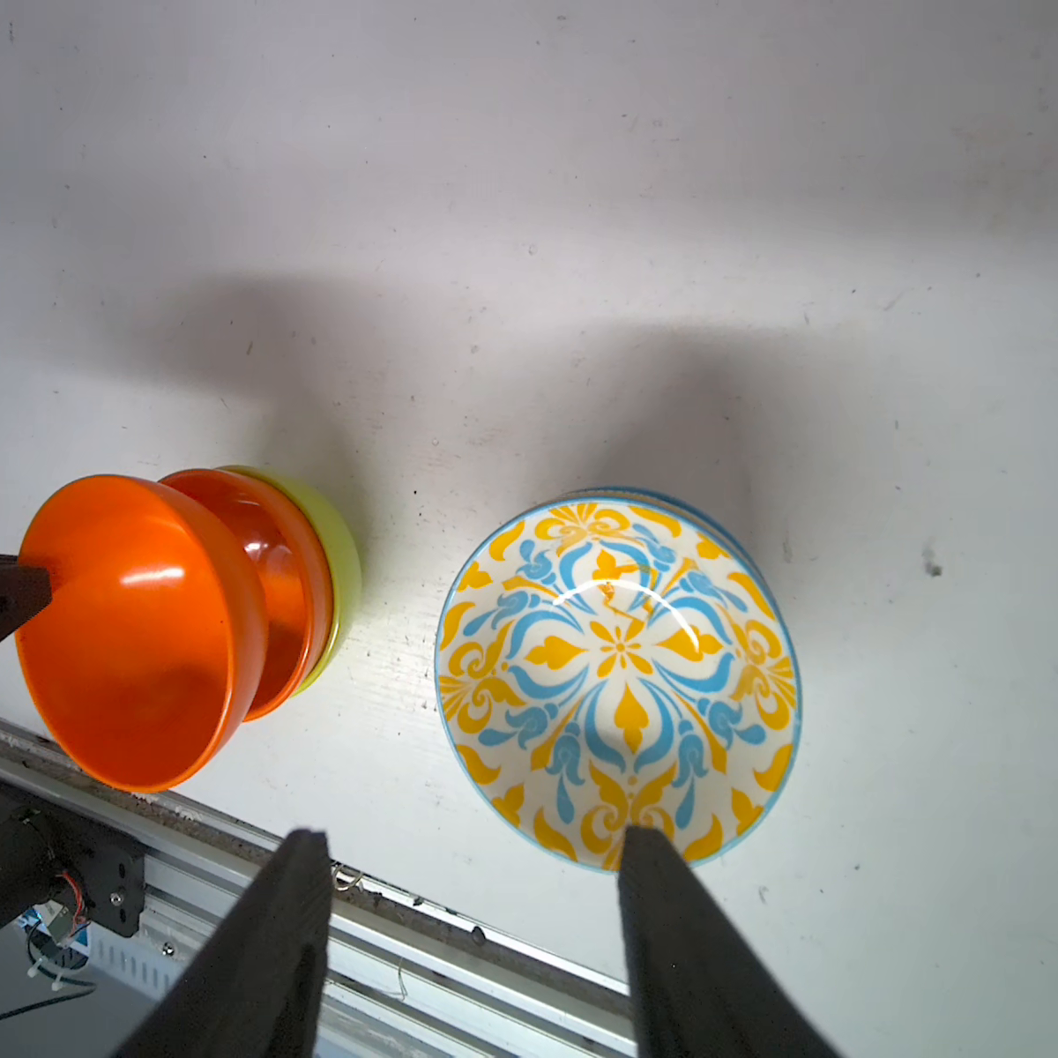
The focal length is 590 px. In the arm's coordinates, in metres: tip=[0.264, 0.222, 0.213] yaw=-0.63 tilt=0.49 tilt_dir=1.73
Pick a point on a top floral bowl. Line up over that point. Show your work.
Top floral bowl: at (614, 651)
Where the gripper would land: (609, 611)
Offset right in the picture ≈ 0.003 m
Offset up in the picture ≈ -0.016 m
Picture right, in the arm's axes = (cos(yaw), sin(yaw)) = (cos(-0.63), sin(-0.63)) = (0.808, -0.589)
Picture up, in the arm's axes = (-sin(yaw), cos(yaw)) = (0.589, 0.808)
Move = offset right · picture right + offset up · picture up = 0.003 · (0.808, -0.589) + (-0.016) · (0.589, 0.808) = (-0.007, -0.015) m
Target = tip + move = (0.264, 0.222) + (-0.007, -0.015) = (0.257, 0.207) m
Length of the move = √((-0.007)² + (-0.015)²) = 0.017 m
Lined up already (within 0.02 m)? 0.017 < 0.02, so yes
